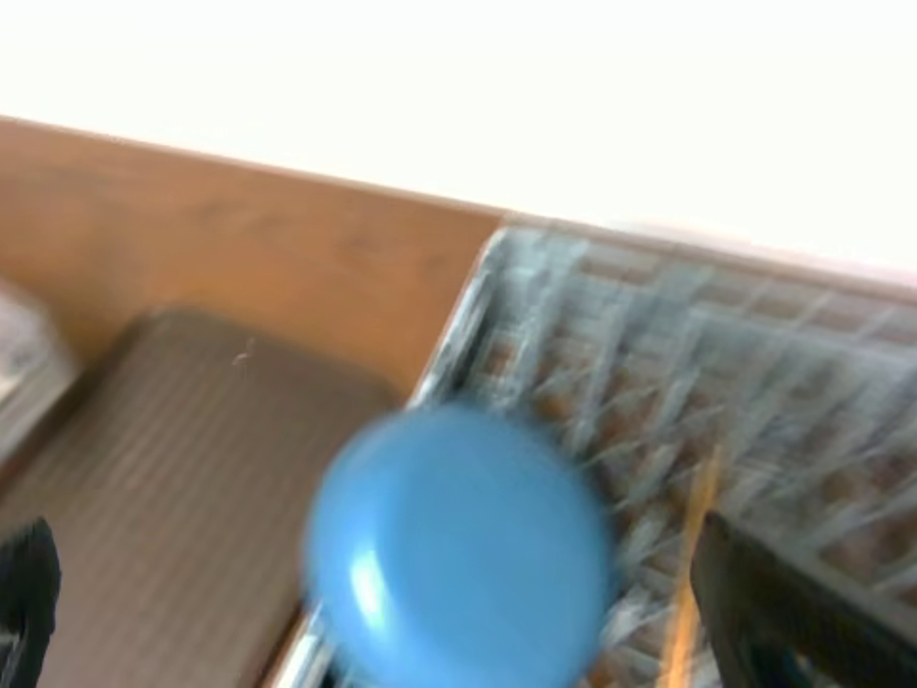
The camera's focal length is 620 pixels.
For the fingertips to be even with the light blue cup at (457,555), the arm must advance 19.3 cm.
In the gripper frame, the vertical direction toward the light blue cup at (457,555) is down.
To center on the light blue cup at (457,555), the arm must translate right.
